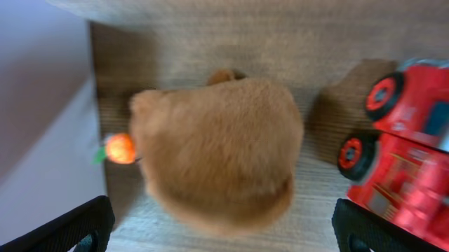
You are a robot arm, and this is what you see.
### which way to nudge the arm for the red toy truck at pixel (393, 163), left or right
right

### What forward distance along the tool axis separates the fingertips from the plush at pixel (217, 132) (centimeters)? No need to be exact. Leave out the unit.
2

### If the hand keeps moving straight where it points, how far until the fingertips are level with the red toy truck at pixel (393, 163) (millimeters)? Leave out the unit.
34

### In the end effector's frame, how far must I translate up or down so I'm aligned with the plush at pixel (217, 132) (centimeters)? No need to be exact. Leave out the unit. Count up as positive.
3

